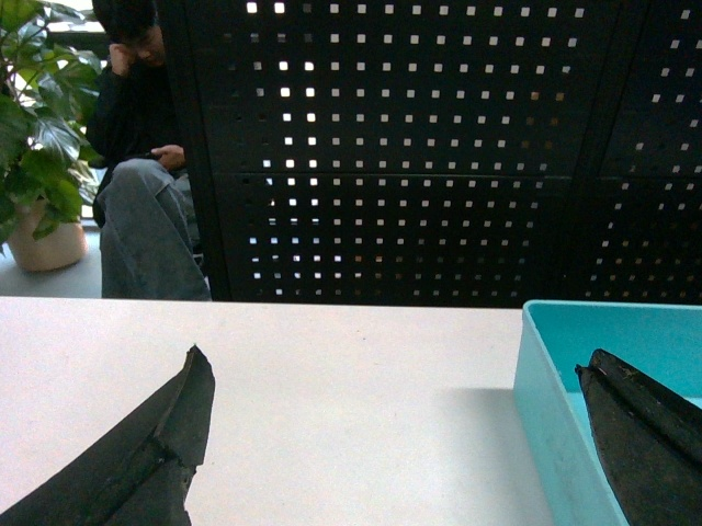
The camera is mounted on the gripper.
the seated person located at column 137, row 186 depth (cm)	101
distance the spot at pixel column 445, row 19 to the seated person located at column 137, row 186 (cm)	76
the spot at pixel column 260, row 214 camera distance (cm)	76
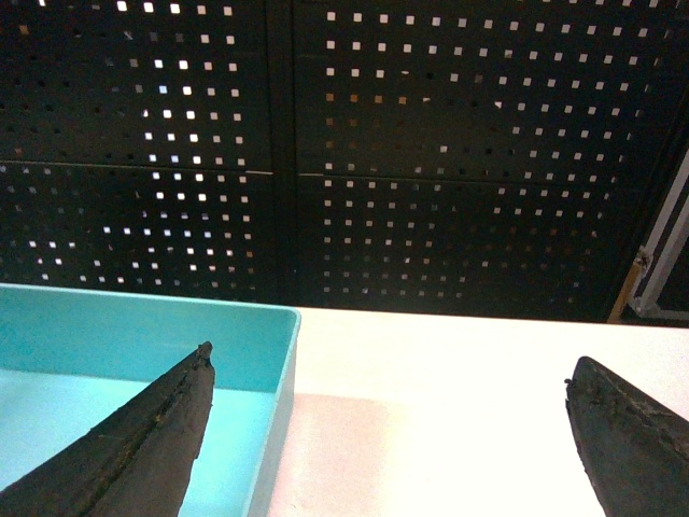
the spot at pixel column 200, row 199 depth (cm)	75
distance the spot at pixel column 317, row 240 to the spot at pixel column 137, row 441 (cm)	72
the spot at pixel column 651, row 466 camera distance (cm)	7
